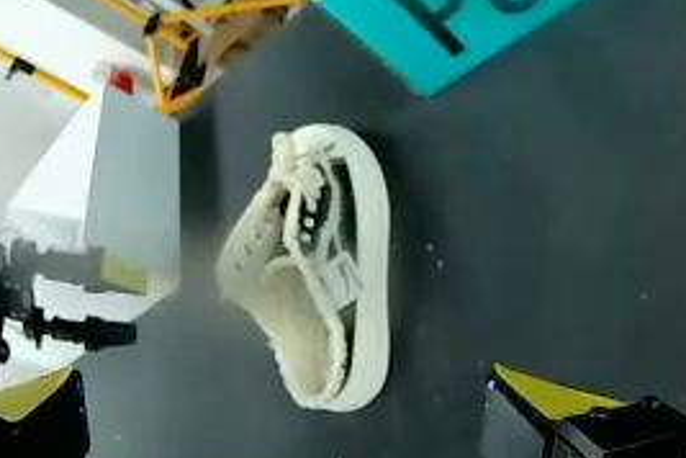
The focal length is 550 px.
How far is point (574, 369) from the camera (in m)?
0.299
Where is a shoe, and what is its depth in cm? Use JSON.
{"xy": [304, 253], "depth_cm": 39.3}
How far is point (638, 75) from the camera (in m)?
0.333
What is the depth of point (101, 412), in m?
0.689
